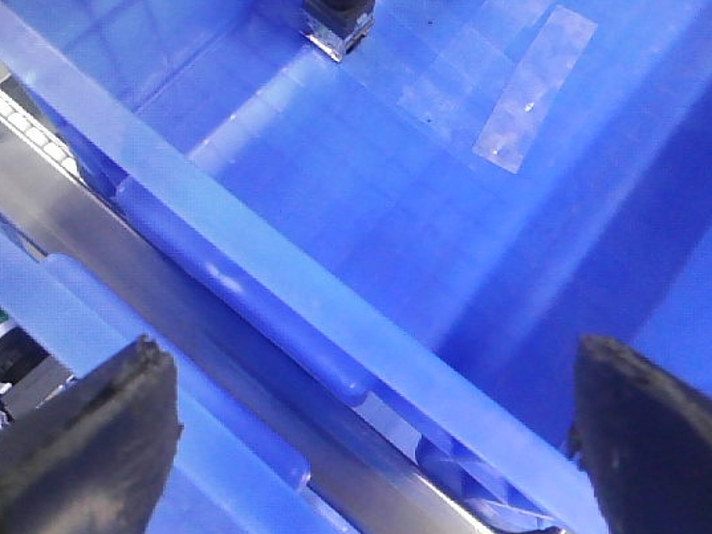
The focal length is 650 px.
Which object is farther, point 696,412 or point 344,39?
point 344,39

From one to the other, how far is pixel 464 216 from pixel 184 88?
0.176m

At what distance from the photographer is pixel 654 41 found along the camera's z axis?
1.332ft

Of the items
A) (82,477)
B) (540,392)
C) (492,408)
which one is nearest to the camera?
(82,477)

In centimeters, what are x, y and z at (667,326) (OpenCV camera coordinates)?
(15.2, 2.9, 31.9)

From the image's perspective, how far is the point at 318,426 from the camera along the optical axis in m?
0.315

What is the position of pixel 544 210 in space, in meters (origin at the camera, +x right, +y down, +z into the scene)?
(0.107, -0.033, 0.369)

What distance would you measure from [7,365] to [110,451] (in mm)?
247

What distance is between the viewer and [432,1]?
41.1 cm

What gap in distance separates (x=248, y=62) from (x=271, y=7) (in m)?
0.038

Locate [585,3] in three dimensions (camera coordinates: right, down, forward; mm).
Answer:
(149, -171, 415)

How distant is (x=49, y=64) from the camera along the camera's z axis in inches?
7.97

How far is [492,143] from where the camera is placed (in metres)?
0.381

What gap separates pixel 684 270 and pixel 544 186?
0.287ft

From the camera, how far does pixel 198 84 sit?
375 millimetres

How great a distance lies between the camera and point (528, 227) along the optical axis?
365 mm

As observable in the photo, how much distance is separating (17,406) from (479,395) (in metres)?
0.215

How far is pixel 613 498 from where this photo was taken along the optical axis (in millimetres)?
96

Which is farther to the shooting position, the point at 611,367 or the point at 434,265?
the point at 434,265

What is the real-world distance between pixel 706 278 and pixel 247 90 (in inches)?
10.53

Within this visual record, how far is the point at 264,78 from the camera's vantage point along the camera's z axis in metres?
0.386

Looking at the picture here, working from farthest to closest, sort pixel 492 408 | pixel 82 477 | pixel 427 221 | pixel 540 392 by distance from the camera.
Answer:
pixel 427 221, pixel 540 392, pixel 492 408, pixel 82 477

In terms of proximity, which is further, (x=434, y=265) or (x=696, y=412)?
(x=434, y=265)
